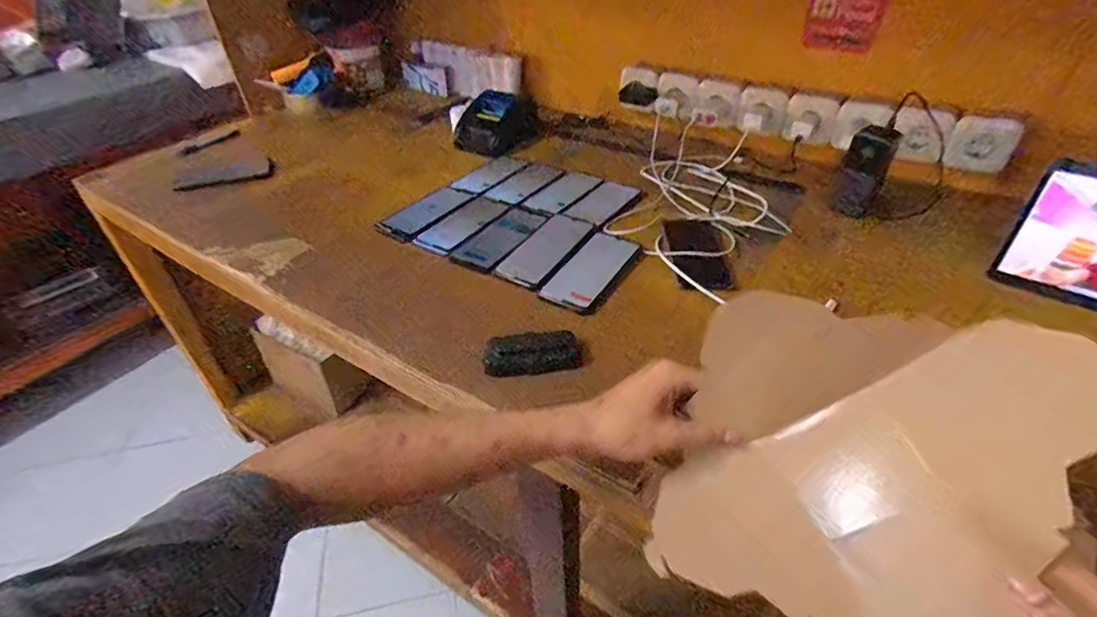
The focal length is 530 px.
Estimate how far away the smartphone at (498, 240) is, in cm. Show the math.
Edge pixels: (465, 266), (535, 213)
Real size parallel to the image plane ~ 13.3 cm
Size in pixels = sqrt((535 - 465)**2 + (266 - 213)**2) = 88 px
Distance from the camera = focal length * real size / size in pixels = 530 * 13.3 / 88 = 80.1 cm
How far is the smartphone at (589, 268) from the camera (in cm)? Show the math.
Edge pixels: (621, 238), (563, 307)
Real size parallel to the image plane ~ 12.3 cm
Size in pixels = sqrt((621 - 563)**2 + (307 - 238)**2) = 90 px
Distance from the camera = focal length * real size / size in pixels = 530 * 12.3 / 90 = 72.4 cm
